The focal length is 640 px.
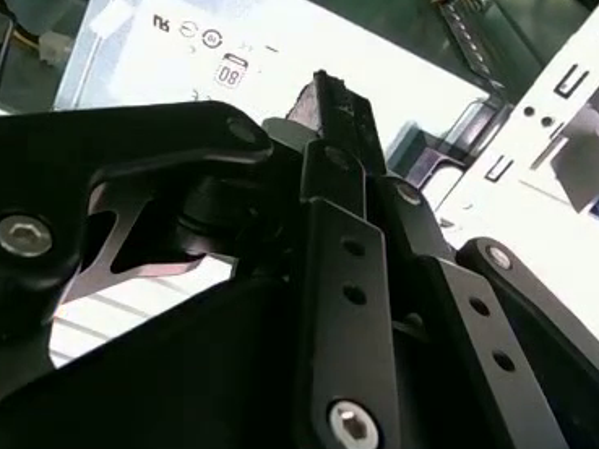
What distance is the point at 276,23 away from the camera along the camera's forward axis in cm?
20.3

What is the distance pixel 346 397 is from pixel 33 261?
37 millimetres

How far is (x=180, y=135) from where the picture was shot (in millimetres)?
104

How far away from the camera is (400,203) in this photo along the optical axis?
0.12 m

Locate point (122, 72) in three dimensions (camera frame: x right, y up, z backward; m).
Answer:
(-0.061, 0.052, -0.215)

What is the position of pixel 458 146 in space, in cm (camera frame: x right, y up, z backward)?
(5.6, 2.8, -22.8)

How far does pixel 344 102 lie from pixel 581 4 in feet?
0.33

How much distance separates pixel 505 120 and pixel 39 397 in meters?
0.18

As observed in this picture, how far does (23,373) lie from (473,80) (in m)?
0.18

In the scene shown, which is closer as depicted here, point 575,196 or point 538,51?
point 538,51

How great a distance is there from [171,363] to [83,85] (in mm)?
169

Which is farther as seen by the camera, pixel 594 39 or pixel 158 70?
pixel 158 70

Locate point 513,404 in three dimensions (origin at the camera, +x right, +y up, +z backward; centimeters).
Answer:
(2.5, -2.1, -7.7)

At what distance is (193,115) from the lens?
110mm

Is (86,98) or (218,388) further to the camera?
(86,98)

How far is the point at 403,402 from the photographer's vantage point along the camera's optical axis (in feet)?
0.27

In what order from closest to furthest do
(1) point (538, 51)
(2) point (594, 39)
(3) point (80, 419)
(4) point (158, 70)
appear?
1. (3) point (80, 419)
2. (2) point (594, 39)
3. (4) point (158, 70)
4. (1) point (538, 51)

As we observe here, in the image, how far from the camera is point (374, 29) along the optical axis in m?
0.21

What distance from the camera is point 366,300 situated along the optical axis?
8.5cm

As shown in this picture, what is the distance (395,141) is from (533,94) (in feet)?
0.16

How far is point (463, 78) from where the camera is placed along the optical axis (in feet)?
0.71

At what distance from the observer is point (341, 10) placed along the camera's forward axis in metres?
0.21

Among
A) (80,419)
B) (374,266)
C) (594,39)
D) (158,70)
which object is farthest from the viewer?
(158,70)
